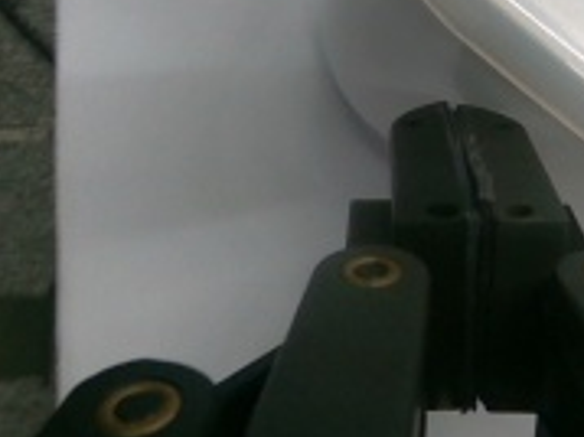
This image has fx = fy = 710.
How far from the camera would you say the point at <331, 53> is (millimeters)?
Around 139mm
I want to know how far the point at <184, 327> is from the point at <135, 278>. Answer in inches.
Around 0.5in
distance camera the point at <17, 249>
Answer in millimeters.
Around 778mm
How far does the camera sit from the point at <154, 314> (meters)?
Around 0.128m
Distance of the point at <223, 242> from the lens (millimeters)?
Around 132mm
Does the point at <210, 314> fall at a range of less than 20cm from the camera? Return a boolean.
True
